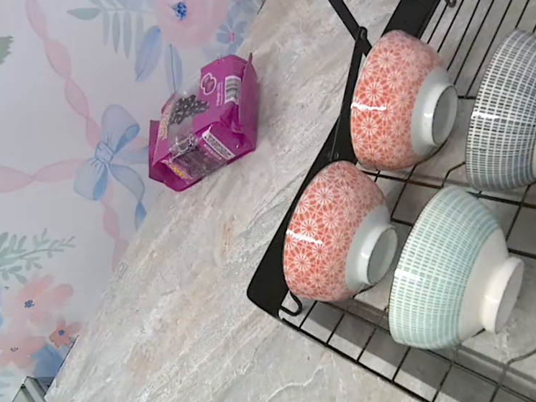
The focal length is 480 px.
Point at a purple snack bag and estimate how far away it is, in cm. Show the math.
Position in the image: (205, 127)
Opposite edges: (149, 153), (257, 92)
Size in pixels = sqrt((257 - 149)^2 + (153 - 92)^2) = 124 px
Real size ≈ 17.2 cm
Depth = focal length * real size / size in pixels = 480 * 17.2 / 124 = 66.6 cm
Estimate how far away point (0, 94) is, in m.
0.632
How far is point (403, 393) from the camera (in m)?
0.394
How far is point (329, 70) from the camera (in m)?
0.637
